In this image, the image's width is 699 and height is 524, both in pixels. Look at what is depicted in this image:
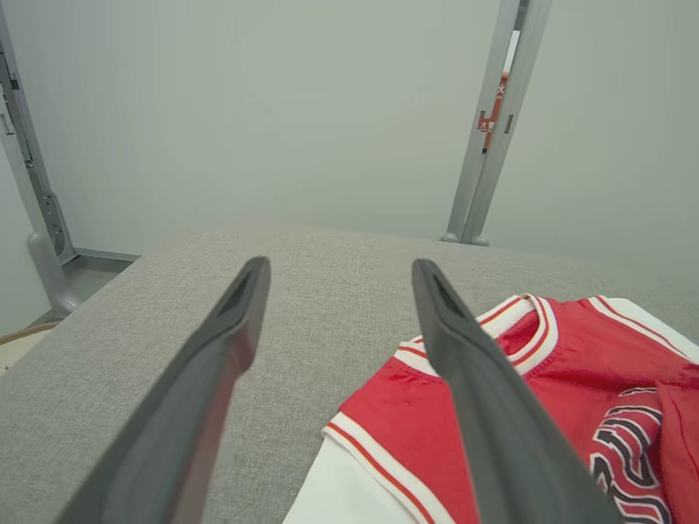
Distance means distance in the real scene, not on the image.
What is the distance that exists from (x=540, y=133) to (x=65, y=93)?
0.974m

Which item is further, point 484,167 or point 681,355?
point 484,167

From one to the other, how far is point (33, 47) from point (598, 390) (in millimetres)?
1056

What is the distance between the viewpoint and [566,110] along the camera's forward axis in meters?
0.658

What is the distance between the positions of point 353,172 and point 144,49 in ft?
1.569

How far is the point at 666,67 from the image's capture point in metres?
0.607

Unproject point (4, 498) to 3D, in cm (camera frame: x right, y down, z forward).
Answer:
(-19.3, 13.4, 18.0)

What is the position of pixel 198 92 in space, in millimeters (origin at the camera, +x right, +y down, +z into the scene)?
(-303, -343, 683)

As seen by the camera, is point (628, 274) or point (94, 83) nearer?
point (628, 274)

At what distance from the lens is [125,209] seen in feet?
2.707

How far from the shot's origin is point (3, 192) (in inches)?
21.54

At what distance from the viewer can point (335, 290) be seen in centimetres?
35.2

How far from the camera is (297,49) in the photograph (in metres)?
0.636

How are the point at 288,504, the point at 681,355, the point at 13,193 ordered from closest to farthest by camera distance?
the point at 288,504, the point at 681,355, the point at 13,193

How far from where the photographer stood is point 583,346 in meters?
0.291

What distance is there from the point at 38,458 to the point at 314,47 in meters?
0.685

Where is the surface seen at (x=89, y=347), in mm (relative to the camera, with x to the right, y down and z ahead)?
(-212, 71, 277)

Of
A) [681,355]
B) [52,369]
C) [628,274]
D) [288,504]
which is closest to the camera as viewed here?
[288,504]

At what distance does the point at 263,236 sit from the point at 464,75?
19.01 inches

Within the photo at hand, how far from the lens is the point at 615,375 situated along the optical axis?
0.265 meters

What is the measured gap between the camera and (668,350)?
292 mm

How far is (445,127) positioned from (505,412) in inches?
27.93

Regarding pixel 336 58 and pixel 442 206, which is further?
pixel 442 206
